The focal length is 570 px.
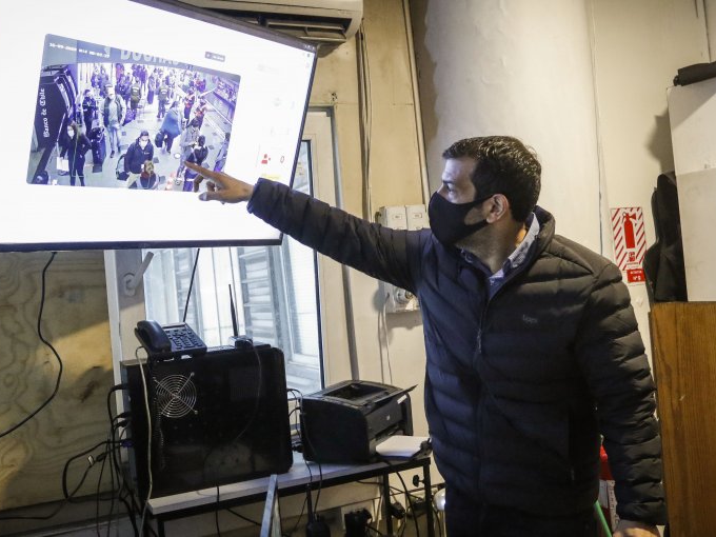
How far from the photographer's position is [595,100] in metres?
2.49

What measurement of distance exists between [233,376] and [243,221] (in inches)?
19.4

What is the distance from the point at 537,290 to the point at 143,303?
1265 millimetres

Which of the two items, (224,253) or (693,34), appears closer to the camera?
(224,253)

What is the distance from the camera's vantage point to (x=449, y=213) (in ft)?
4.82

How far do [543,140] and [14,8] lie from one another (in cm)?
181

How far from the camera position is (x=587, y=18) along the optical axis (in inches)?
98.1

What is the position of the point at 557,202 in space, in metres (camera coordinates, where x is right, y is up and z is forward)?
(0.77, 0.26, 2.25)

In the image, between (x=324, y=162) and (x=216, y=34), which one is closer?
(x=216, y=34)

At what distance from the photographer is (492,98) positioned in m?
2.26

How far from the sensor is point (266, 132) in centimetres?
177

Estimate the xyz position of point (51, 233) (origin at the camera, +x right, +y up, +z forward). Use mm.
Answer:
(-772, 89, 1377)

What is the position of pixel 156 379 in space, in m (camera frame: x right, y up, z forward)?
(-0.56, -0.31, 1.53)

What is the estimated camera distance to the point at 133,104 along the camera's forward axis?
4.72ft

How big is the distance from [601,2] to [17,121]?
262cm

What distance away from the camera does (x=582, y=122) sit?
2316 millimetres

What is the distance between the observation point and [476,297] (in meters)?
1.45

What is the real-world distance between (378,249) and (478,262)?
30cm

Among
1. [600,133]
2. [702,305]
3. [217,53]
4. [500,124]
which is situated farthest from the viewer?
[600,133]

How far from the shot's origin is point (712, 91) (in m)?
2.47

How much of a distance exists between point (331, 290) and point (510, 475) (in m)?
1.12

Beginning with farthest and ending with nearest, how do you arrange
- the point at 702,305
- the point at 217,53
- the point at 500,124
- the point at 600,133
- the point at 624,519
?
the point at 600,133 > the point at 500,124 > the point at 217,53 > the point at 624,519 > the point at 702,305

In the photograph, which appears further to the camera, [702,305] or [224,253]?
[224,253]
